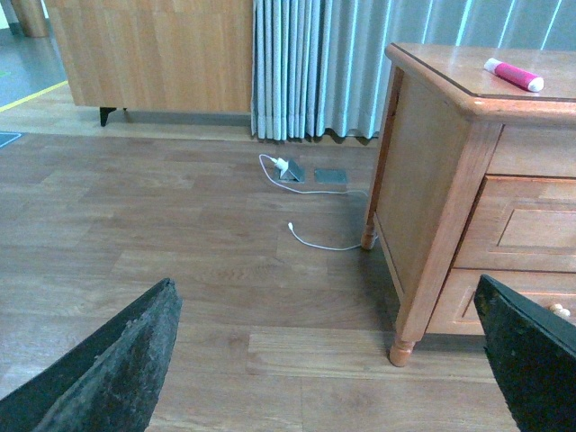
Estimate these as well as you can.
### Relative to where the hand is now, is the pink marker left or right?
right

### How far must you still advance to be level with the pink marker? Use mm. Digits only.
349

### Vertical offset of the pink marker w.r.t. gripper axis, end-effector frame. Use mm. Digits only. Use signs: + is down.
-3

